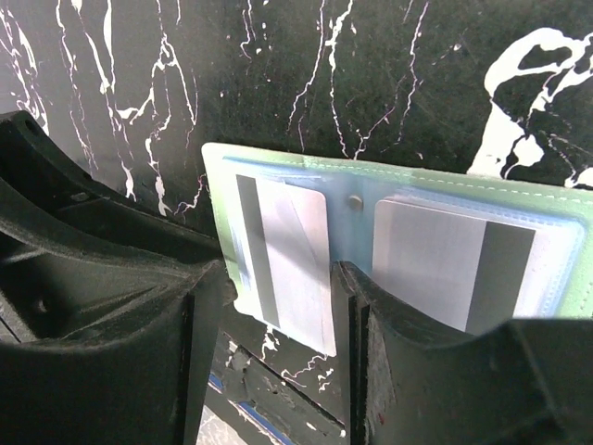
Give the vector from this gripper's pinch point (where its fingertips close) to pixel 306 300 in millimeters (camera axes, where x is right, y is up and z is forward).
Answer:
(13, -20, 30)

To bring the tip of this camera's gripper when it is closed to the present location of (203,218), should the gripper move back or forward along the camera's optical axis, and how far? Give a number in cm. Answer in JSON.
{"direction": "forward", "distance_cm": 6.1}

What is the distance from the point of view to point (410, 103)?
116mm

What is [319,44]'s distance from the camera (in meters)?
0.125

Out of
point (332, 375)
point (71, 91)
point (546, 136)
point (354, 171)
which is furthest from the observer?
point (71, 91)

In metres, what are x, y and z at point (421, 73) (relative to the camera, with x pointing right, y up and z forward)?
(0.038, 0.047, 0.111)

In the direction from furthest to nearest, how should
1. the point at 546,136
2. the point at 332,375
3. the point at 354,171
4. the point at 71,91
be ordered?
the point at 71,91, the point at 332,375, the point at 354,171, the point at 546,136

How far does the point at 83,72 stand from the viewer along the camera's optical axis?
0.218 metres

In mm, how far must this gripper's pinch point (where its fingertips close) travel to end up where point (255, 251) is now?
37

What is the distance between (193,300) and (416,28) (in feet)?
0.331

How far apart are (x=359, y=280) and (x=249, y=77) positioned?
9.3 centimetres

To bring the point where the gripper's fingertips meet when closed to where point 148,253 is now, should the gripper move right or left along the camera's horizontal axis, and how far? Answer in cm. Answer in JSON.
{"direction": "left", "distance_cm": 5.6}

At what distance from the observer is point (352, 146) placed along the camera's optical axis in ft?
0.443

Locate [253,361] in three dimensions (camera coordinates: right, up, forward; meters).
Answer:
(-0.030, -0.093, 0.252)

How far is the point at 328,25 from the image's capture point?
0.121 m

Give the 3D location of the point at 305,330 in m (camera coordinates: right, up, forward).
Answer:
(0.004, -0.056, 0.194)

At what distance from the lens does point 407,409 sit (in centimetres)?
6.1

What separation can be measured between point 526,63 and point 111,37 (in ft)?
0.628

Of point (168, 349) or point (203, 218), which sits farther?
point (203, 218)

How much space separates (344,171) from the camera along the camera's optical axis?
139 mm

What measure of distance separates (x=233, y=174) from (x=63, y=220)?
0.083 meters

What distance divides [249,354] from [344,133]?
176 mm

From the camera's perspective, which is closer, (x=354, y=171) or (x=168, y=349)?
(x=168, y=349)

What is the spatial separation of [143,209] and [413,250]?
0.438 ft

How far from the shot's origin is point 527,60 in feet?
0.310

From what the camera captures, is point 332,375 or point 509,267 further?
point 332,375

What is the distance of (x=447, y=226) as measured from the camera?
12.0 centimetres
